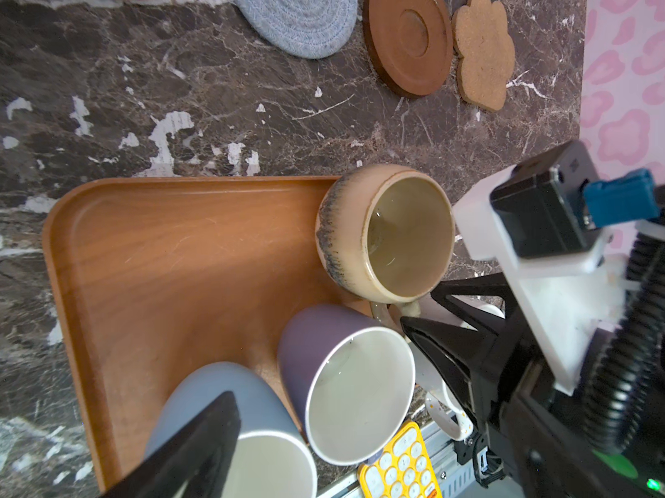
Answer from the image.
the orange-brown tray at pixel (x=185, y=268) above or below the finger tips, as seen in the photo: above
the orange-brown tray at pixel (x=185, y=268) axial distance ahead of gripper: 0.111 m
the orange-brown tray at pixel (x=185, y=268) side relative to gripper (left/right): left
